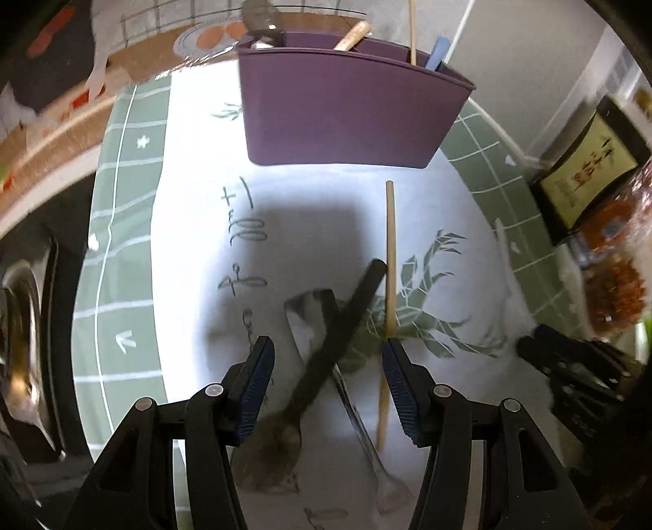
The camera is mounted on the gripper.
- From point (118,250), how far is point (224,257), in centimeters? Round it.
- 9 cm
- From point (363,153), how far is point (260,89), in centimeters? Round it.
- 11 cm
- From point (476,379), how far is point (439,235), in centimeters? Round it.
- 12 cm
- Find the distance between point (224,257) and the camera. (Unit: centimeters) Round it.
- 16 cm
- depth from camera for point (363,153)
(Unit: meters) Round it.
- 0.20 m
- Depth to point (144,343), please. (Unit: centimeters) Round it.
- 12 cm
